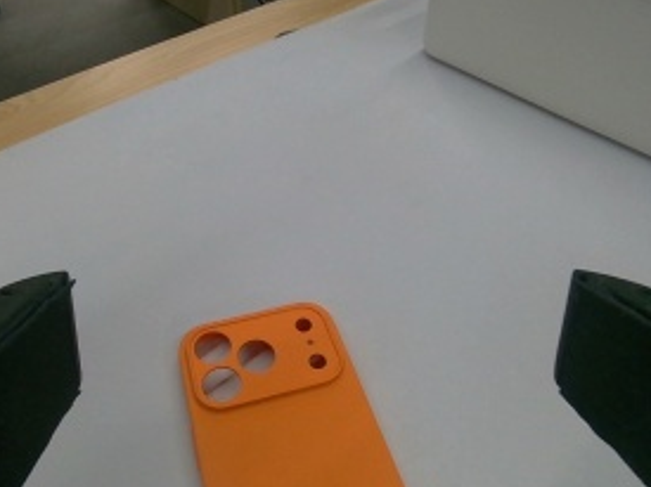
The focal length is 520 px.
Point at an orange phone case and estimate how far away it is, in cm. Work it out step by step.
Location: (301, 481)
Opposite edges: (197, 456), (375, 419)
Size in pixels = sqrt((375 - 197)^2 + (456 - 419)^2) = 182 px
True size ≈ 7.5 cm
Depth = focal length * true size / size in pixels = 520 * 7.5 / 182 = 21.4 cm
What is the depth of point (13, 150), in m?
0.354
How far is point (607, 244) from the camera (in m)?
0.292
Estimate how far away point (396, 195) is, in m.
0.321
